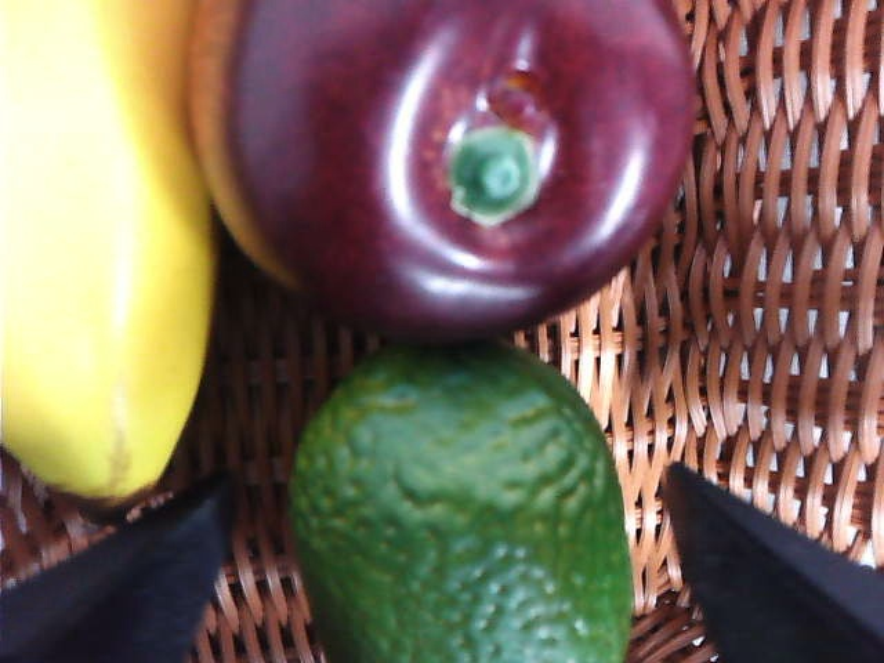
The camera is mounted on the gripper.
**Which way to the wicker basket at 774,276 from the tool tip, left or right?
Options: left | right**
right

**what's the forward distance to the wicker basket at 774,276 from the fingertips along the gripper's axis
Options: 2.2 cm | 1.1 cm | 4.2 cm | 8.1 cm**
2.2 cm

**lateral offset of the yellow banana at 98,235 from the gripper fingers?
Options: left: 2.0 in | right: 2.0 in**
left: 2.0 in

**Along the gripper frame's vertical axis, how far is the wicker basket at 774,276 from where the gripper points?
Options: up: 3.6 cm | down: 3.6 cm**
up: 3.6 cm

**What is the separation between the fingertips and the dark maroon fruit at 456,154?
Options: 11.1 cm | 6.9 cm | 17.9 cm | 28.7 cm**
6.9 cm

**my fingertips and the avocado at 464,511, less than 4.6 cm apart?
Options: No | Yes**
Yes

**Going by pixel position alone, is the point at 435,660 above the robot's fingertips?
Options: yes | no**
no

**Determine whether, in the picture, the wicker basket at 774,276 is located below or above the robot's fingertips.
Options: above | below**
above

